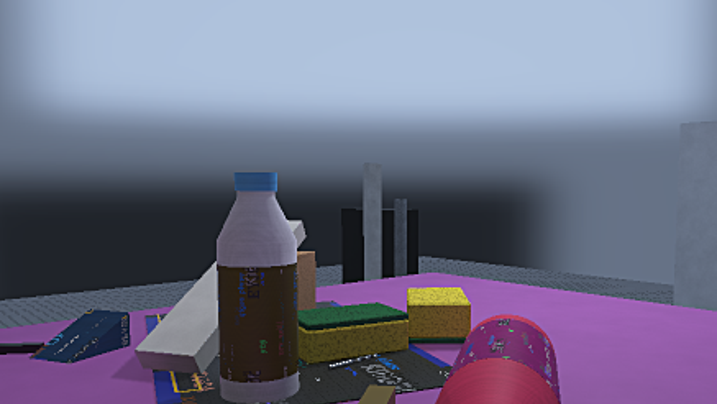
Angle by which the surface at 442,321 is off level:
90°
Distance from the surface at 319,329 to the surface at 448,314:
13.2cm
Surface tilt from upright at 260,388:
0°
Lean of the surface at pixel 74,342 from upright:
64°
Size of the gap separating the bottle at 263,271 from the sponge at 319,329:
4.2cm
